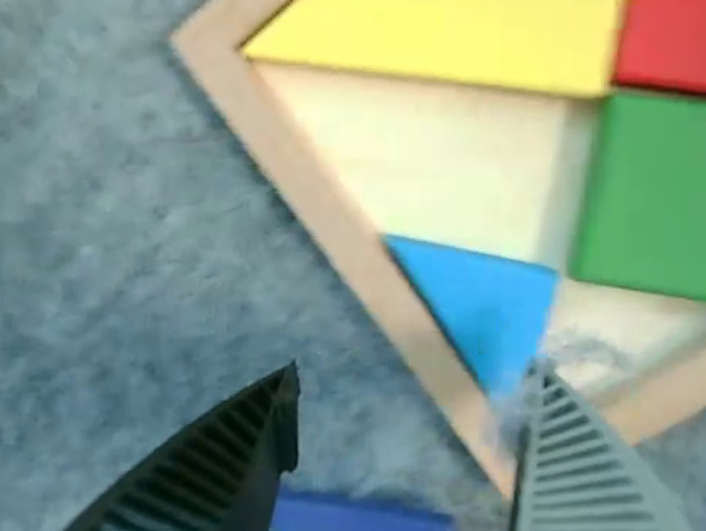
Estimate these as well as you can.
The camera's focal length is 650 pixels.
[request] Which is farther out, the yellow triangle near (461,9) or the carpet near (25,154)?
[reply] the carpet
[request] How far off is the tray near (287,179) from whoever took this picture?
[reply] 136 millimeters
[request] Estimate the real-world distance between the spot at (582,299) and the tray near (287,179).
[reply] 66 millimeters
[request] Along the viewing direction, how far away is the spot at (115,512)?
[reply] 87 millimeters
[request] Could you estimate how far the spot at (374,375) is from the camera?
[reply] 150 millimeters
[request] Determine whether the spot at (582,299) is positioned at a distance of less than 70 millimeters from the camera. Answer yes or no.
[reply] no
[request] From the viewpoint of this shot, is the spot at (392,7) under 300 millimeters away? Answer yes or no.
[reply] yes
